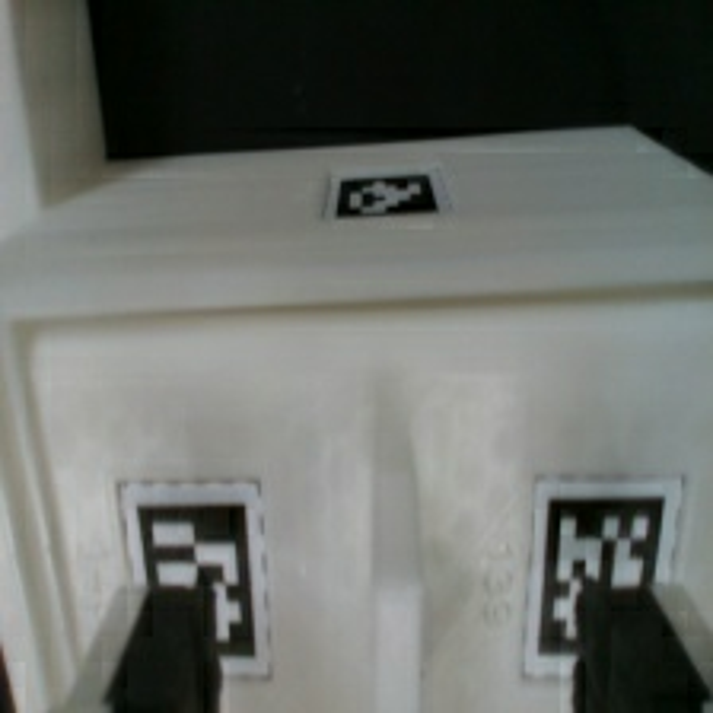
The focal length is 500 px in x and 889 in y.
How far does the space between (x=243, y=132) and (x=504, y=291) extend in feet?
0.25

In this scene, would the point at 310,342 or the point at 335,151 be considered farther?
the point at 335,151

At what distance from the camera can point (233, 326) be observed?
0.09m

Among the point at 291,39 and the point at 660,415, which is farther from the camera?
the point at 291,39

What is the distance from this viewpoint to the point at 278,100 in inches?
5.02

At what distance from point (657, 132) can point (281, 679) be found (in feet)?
0.39

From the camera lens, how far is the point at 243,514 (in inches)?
3.66

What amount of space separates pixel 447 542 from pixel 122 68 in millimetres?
102

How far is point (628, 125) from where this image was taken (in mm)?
128

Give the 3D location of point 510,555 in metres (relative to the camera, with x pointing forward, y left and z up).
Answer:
(0.094, -0.028, -0.021)

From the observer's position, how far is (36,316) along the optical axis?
0.09 metres

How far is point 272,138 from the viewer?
0.13m

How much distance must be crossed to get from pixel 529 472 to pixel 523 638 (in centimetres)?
2.1

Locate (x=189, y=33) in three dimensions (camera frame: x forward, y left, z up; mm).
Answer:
(125, 42, 44)

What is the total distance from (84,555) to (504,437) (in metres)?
0.08

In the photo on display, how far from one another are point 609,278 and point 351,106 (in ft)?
0.22

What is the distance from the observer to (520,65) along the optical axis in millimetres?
125

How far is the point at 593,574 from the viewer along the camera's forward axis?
9.5cm

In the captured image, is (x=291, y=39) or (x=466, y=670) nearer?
(x=466, y=670)

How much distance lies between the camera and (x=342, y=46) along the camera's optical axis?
0.12 m

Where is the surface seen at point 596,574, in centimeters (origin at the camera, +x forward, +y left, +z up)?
(9.5, -4.4, -2.4)
